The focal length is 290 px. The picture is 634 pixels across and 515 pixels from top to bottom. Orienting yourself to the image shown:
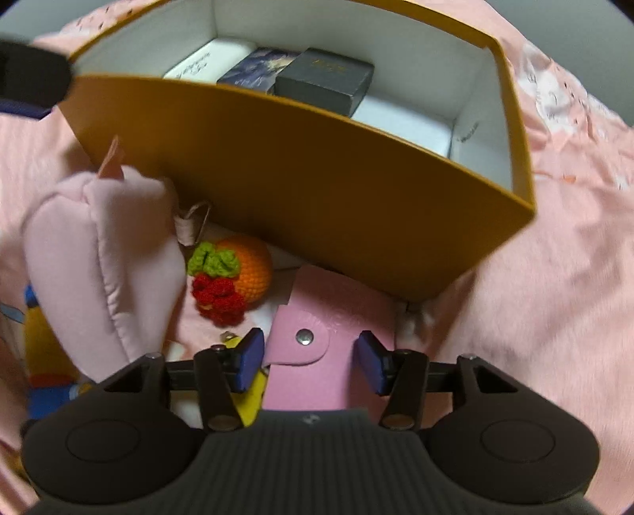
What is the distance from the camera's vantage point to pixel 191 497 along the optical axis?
0.034 m

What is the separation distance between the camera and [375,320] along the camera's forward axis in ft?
0.586

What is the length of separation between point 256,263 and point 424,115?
23.3 cm

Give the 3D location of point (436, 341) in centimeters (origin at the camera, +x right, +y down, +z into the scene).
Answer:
(6.9, 4.2, 14.9)

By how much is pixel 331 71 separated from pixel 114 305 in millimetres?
257

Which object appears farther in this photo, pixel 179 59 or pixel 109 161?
pixel 179 59

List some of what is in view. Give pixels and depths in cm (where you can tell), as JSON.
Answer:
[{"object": "pink snap wallet", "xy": [313, 357]}, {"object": "pink plush pouch", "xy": [103, 269], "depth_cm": 8.3}]

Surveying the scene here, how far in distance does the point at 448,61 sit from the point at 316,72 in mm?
126

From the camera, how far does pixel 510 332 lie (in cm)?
11.1

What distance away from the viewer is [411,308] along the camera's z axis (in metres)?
0.199

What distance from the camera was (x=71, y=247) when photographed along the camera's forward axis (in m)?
0.074

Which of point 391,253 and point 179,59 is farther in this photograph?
point 179,59

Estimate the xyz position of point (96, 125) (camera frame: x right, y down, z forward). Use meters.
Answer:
(-0.143, -0.092, 0.141)

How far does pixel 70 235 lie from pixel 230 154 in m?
0.080

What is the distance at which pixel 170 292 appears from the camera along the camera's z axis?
147 millimetres

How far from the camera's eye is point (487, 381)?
0.234 feet

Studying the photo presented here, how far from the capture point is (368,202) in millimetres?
123

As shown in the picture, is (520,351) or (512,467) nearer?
(512,467)
